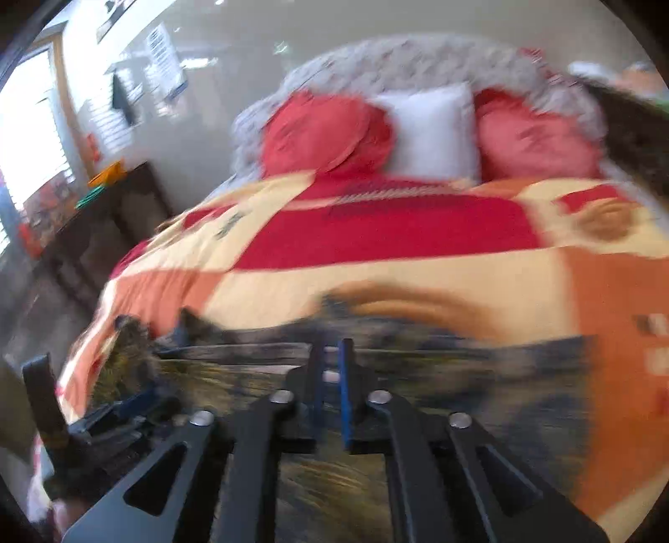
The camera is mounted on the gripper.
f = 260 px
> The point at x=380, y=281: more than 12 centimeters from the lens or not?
Yes.
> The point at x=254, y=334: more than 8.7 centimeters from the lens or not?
Yes.
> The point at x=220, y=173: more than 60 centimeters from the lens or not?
Yes.
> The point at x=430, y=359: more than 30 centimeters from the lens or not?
No.
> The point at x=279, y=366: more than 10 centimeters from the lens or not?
Yes.
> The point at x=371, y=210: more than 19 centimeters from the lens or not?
Yes.
